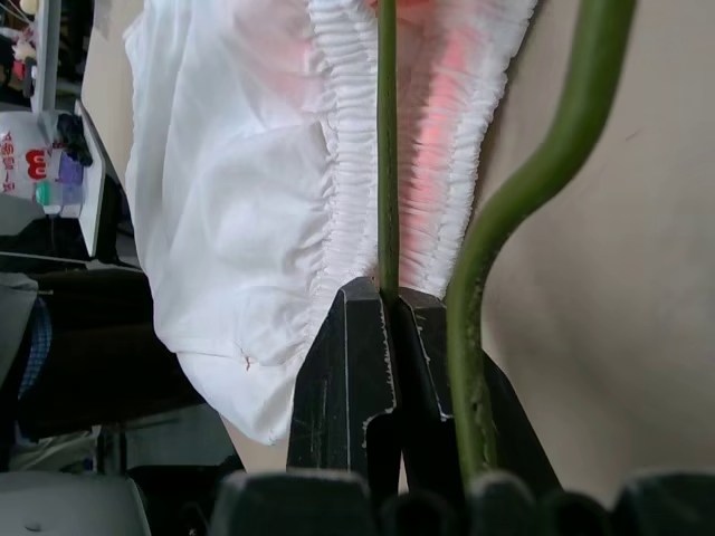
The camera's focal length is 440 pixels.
> From where this photo was taken, how far away is the surface at 329,260? Answer in centimeters. Round it. Reply in plain English.
The surface at 329,260 sits about 14 centimetres away.
> For the surface at 665,446 and the surface at 463,51, whose distance to the camera is larger? Reply in plain English.
That's the surface at 463,51.
> Can you tell how far the surface at 692,118 is from the camera? Answer in centimeters. Round it. Reply in plain English.
Somewhere near 9 centimetres.
